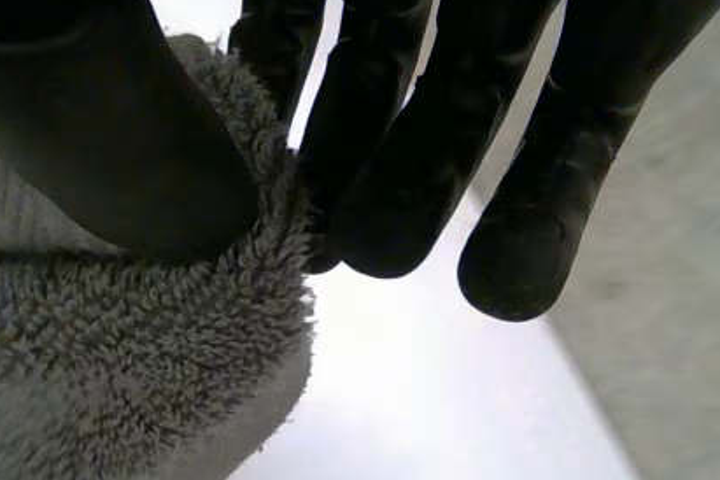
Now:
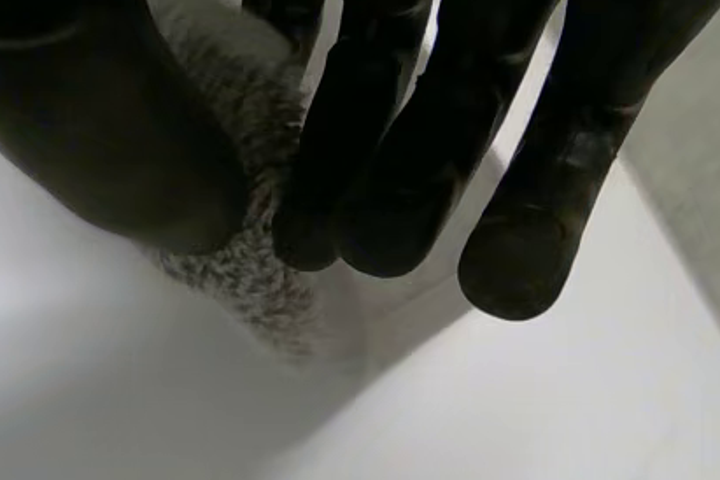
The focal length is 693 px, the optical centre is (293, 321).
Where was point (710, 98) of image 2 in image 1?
[685, 395]
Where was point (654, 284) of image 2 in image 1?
out of view
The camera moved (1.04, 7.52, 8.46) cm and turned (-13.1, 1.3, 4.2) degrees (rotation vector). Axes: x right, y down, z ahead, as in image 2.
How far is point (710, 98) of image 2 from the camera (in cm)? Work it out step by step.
Same point in image 1: (685, 395)
Lens distortion: small
With the camera's turn undone = (685, 395) rotated by (13.1, -1.3, -4.2) degrees = (665, 208)
Shift in y = 208 - 98 = 110 px
Pixels from centre = 208 - 321 = -113 px
Depth = (focal length · move down - pixels from centre · move ahead) / shift = (693 · 7.52 - (-113) · 8.46) / 110 = (5211.36 - (-955.98)) / 110 = 6167.34 / 110 = 56.1 cm
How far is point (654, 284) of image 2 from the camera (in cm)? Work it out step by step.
Same point in image 1: out of view, so can't triangulate
Depth by eye ≈ 52.9 cm
